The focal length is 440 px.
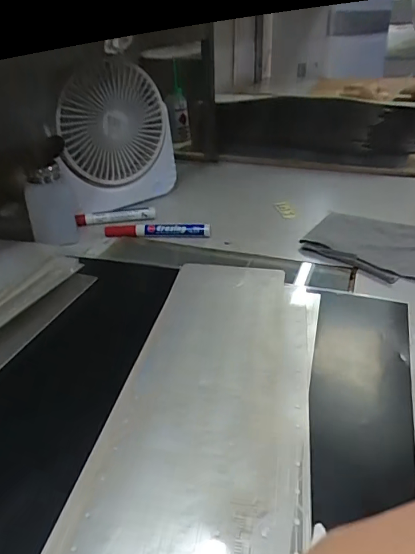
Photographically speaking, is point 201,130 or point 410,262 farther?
point 201,130

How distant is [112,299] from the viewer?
1.644 feet

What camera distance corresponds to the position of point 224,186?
0.877 meters

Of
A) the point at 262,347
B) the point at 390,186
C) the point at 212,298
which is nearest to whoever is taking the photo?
the point at 262,347

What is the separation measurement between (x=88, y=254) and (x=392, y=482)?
0.440 m

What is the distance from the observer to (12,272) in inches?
21.33

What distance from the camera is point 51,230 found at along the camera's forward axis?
55.8cm

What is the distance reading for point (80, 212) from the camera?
63.9 cm

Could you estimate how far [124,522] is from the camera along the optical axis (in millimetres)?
249

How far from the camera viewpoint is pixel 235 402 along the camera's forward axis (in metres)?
0.325

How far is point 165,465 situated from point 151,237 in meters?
0.353

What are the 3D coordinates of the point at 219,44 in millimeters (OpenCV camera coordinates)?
(38, -722, 1366)

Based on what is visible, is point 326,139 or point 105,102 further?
point 326,139

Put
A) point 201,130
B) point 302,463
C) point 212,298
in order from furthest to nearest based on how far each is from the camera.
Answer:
point 201,130 → point 212,298 → point 302,463

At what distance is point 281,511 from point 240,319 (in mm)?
194

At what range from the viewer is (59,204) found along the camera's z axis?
0.563 meters

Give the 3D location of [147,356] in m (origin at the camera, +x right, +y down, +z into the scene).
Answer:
(-0.051, 0.068, 0.372)

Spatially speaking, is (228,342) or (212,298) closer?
(228,342)

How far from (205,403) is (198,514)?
8.5cm

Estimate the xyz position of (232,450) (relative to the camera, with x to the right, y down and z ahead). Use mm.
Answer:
(16, 114, 290)

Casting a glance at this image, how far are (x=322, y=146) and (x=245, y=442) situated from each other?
0.699 meters

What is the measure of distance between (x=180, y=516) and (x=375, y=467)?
0.315m

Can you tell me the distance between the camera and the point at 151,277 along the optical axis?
0.517 meters
